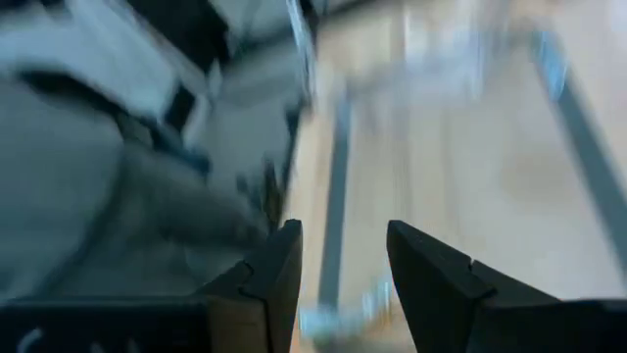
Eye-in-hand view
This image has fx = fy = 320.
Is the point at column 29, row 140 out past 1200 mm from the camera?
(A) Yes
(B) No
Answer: B
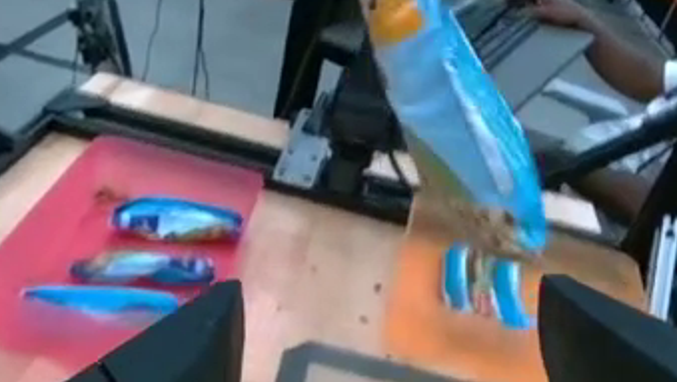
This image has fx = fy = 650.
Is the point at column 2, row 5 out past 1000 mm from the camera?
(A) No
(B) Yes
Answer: B
